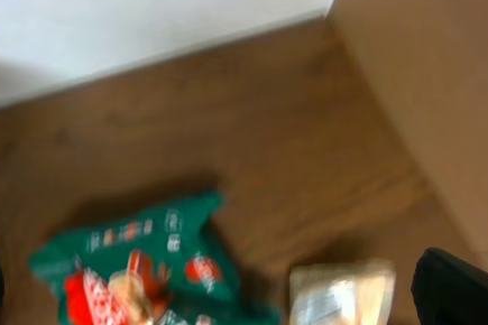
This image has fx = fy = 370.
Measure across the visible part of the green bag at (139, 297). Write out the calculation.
Real size ≈ 20.4 cm
Opposite edges: (60, 321), (235, 268)
Size in the image = √((235 - 60)² + (321 - 268)²) = 183 px
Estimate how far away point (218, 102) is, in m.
0.547
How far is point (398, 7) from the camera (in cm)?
45.7
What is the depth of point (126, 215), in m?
0.476
